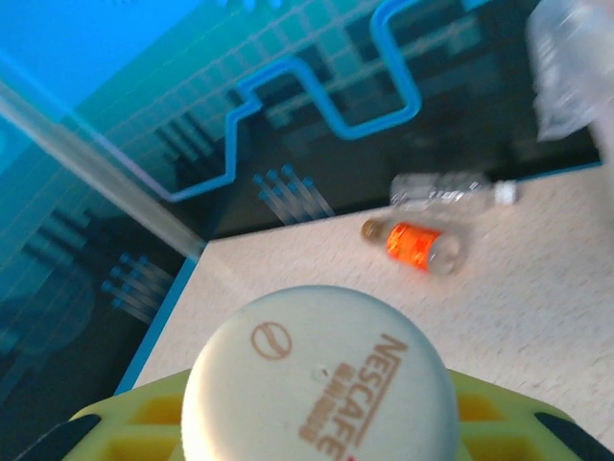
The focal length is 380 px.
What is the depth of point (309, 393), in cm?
5.2
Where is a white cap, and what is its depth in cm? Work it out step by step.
Location: (320, 374)
Opposite edges: (191, 373), (448, 373)
Span in the image = 448 - 191 = 257 px
Real span ≈ 3.9 cm
Distance from the camera = focal length * real span / span in the image = 380 * 3.9 / 257 = 5.8 cm
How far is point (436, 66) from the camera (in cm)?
45.1
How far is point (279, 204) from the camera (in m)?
0.752
